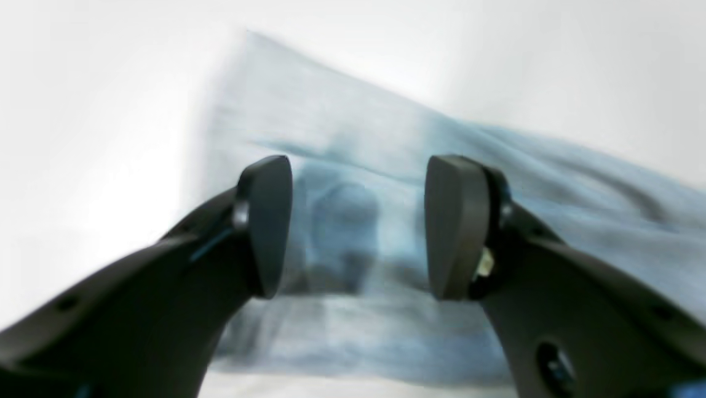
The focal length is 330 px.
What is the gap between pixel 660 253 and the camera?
206mm

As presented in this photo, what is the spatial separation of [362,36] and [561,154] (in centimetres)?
13.9

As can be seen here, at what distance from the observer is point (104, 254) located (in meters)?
0.179

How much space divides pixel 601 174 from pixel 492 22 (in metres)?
0.117

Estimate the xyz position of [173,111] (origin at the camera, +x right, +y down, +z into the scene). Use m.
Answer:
(-0.095, -0.047, 0.182)

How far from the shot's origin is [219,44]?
7.23 inches

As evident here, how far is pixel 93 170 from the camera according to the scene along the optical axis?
17.9cm

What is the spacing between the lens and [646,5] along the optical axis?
0.709 ft

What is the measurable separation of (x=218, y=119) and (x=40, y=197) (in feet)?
0.318

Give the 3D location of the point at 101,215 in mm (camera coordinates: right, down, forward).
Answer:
(-130, 8, 179)

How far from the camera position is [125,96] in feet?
0.594

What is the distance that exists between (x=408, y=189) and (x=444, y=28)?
0.103 meters

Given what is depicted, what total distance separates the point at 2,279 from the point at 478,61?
0.936 ft

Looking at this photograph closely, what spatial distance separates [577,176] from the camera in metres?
0.199

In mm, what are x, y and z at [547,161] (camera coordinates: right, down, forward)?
(119, -23, 197)

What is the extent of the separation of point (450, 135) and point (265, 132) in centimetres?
10.4

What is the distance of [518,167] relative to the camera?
0.644 ft

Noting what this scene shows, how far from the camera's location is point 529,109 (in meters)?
0.205
